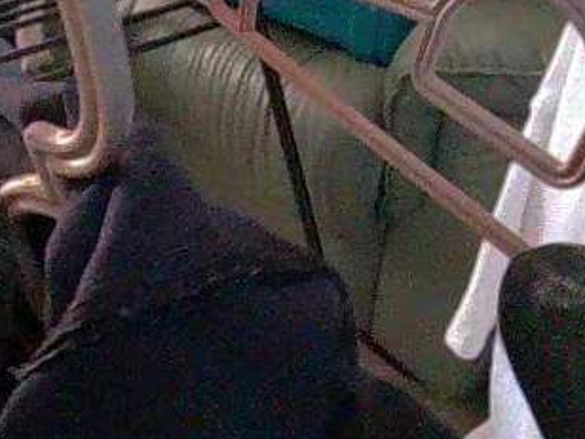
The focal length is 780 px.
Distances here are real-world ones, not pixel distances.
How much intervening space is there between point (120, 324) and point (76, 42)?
0.130 ft

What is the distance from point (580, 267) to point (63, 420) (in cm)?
6.3

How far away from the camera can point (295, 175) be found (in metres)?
0.847

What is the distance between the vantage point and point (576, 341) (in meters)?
0.086

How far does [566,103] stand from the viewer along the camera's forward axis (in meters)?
0.580

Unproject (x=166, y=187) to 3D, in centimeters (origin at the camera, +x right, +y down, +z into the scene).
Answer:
(-1.8, -0.5, 10.8)

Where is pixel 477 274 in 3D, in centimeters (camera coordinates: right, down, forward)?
(16.2, 4.8, 70.4)

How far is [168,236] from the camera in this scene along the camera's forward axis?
0.105 meters

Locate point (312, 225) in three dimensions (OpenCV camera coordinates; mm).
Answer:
(21, 6, 855)

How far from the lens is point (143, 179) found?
0.348 feet

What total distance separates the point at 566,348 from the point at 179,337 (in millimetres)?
47

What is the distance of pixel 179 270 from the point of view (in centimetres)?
10.5

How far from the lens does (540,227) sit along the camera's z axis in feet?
2.103

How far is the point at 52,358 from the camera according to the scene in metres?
0.091

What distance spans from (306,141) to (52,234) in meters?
0.761

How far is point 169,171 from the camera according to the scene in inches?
4.39

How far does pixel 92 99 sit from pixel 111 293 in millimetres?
27
